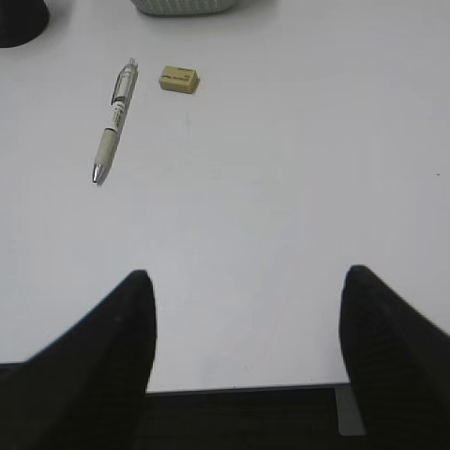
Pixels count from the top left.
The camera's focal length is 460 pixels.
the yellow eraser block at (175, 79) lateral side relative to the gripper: Left
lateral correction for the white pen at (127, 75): Left
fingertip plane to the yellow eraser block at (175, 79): 346 mm
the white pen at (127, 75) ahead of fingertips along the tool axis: 362 mm
